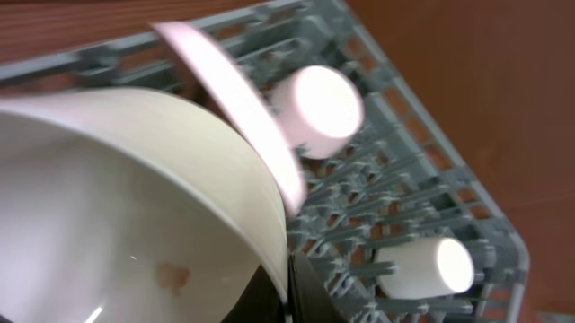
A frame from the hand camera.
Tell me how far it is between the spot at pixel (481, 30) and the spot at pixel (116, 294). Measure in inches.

22.3

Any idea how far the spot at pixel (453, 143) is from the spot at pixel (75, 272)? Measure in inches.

23.1

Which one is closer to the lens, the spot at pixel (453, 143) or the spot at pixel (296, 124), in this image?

spot at pixel (296, 124)

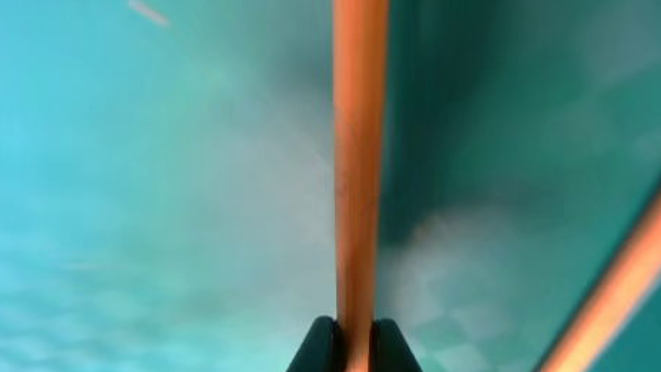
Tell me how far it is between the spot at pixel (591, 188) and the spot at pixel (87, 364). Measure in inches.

6.2

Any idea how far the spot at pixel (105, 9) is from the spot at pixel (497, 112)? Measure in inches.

2.9

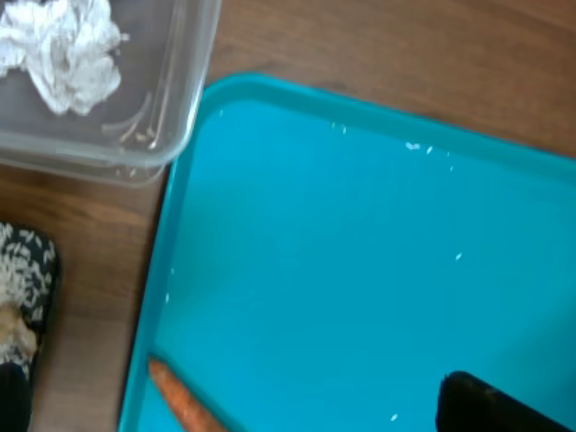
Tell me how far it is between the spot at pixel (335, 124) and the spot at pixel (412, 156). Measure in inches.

2.6

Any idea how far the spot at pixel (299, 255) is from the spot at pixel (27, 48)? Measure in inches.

8.5

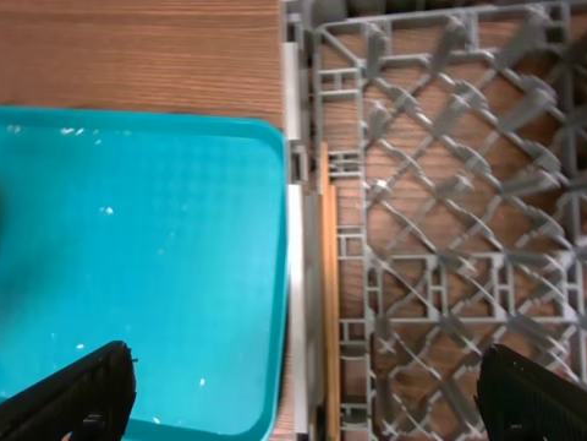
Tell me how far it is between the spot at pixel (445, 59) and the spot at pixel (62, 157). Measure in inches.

14.5

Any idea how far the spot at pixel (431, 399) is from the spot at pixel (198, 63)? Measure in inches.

14.5

